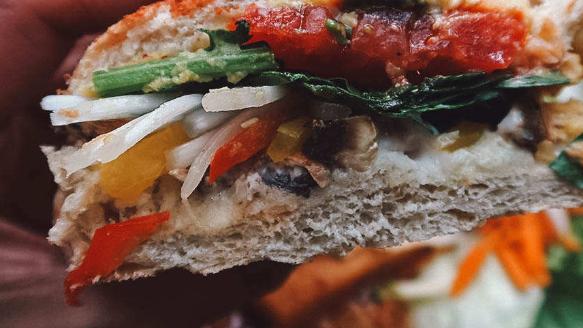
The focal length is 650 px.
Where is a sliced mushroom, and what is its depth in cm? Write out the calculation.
Position in the image: (343, 142)
Opposite edges: (304, 144), (376, 140)
Span in pixels = sqrt((376 - 304)^2 + (144 - 140)^2) = 72 px
Real span ≈ 1.3 cm
Depth = focal length * real span / span in pixels = 650 * 1.3 / 72 = 11.7 cm
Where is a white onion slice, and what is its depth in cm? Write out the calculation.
Position in the image: (131, 133)
Opposite edges: (65, 168), (201, 96)
Span in pixels = sqrt((201 - 65)^2 + (168 - 96)^2) = 154 px
Real span ≈ 2.7 cm
Depth = focal length * real span / span in pixels = 650 * 2.7 / 154 = 11.4 cm
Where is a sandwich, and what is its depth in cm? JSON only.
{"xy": [346, 105], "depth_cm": 11.8}
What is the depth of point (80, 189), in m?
0.117
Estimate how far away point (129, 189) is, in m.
0.117
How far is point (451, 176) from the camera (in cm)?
11.8
